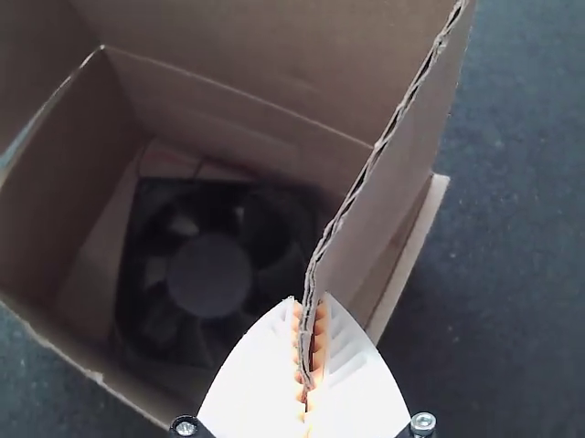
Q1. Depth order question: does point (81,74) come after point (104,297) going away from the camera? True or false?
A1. false

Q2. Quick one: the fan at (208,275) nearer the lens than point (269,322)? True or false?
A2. false

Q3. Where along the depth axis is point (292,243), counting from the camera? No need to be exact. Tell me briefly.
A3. 11 inches from the camera.

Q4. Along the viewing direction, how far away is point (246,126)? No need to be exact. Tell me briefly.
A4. About 9 inches from the camera.

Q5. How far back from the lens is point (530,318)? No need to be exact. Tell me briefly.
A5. Around 10 inches.

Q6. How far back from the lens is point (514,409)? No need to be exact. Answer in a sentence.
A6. Its depth is about 9 inches.

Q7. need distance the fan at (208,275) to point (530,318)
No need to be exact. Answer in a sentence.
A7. My estimate is 7 inches.

